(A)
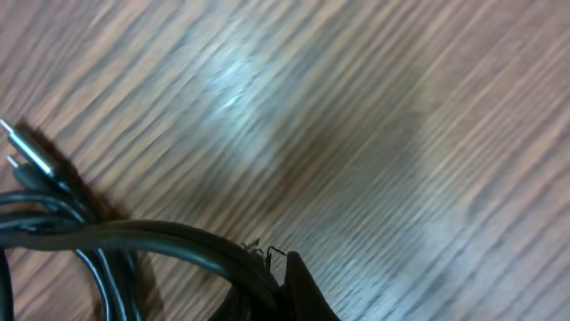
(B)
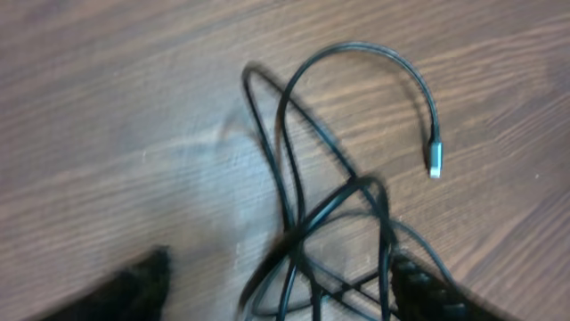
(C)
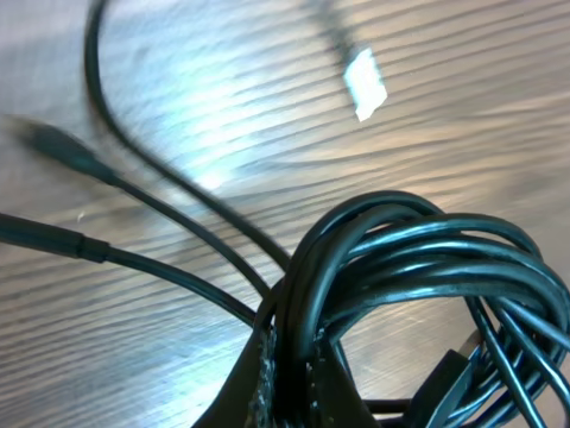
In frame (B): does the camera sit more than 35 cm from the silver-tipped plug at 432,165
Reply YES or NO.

NO

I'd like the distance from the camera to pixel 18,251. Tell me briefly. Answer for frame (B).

16.6 cm, roughly.

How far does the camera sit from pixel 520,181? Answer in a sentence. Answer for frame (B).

Its depth is about 26.9 cm.

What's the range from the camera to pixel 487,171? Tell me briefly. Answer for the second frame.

Roughly 26.2 cm.

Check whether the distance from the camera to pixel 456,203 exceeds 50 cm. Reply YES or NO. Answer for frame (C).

NO

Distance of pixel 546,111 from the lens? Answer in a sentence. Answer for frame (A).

It's 11.7 cm away.

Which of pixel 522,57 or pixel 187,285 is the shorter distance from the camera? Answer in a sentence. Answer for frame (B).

Pixel 187,285 is closer.

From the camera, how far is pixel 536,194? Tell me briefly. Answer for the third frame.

Approximately 26.8 cm.

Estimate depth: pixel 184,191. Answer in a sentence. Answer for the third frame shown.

It's roughly 18.1 cm from the lens.

